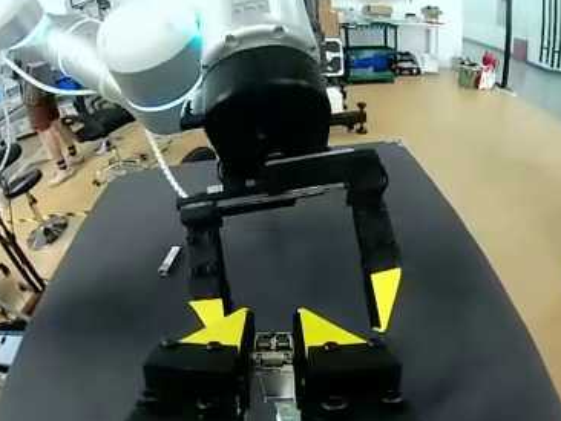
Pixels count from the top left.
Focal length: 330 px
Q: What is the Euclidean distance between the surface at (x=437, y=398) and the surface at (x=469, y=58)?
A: 438 cm
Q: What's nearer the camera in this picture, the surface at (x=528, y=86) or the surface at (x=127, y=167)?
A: The surface at (x=127, y=167)
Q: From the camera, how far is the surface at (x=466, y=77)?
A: 319 cm
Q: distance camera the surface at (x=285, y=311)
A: 37 cm
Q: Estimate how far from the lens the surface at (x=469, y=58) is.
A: 332 cm
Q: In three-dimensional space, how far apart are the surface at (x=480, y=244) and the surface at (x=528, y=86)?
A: 299 cm
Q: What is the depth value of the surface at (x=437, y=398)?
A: 25 cm
